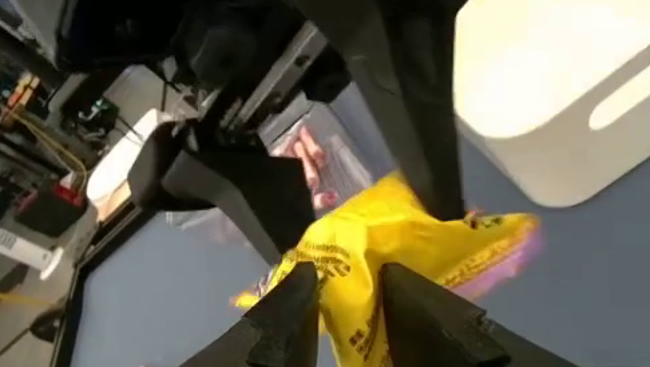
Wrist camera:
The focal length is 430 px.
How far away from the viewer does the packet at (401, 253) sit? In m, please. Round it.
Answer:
0.11m.
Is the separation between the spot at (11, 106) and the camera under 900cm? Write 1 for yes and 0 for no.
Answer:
1
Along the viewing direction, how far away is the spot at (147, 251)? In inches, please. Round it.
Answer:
22in.
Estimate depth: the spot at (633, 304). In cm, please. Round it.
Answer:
20cm.
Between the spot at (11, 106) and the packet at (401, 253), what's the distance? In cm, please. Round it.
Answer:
488cm.
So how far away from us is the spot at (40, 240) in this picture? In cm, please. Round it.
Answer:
381cm.
